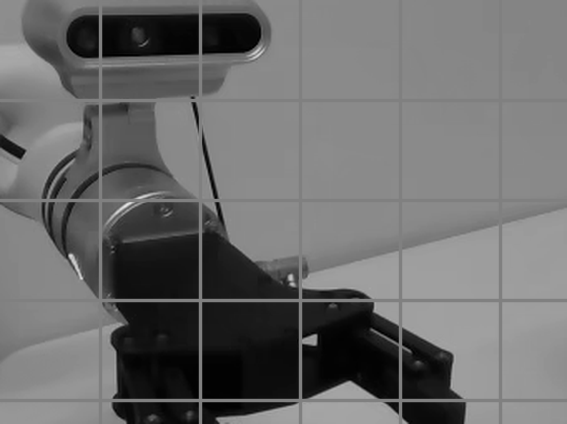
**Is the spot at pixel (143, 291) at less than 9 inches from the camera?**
No

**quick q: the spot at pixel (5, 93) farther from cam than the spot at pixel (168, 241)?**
Yes

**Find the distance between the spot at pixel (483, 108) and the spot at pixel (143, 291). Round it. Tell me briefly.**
Looks like 22 inches.

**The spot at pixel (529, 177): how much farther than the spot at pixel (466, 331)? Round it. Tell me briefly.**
About 9 inches further away.

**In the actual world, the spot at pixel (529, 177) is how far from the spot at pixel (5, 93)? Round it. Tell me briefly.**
approx 20 inches

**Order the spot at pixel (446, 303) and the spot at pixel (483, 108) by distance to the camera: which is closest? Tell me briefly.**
Closer: the spot at pixel (446, 303)

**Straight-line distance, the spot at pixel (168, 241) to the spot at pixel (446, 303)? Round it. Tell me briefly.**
15 inches or so.

